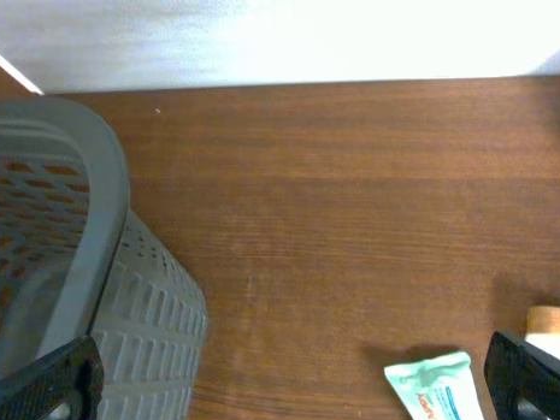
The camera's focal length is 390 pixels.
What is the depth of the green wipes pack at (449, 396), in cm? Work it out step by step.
Real span ≈ 6.8 cm
Edges: (406, 406), (475, 391)
Span in pixels = √((475 - 406)² + (406 - 391)²) = 71 px
Depth = focal length · real span / span in pixels = 390 · 6.8 / 71 = 37.4 cm
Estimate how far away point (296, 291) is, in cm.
44.4
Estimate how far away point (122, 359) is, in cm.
24.3
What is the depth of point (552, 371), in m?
0.073
